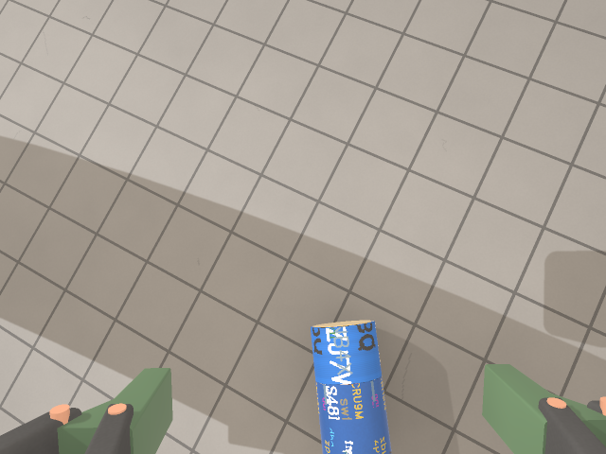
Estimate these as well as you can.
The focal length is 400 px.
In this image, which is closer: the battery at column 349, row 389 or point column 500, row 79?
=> battery at column 349, row 389
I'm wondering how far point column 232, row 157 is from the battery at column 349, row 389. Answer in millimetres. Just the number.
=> 116
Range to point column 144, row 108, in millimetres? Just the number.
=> 203
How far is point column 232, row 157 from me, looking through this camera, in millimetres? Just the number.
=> 192
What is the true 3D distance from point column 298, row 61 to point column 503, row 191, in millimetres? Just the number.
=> 113
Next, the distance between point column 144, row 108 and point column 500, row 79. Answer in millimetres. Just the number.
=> 173
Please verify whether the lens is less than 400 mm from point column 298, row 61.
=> yes
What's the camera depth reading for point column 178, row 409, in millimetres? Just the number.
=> 176
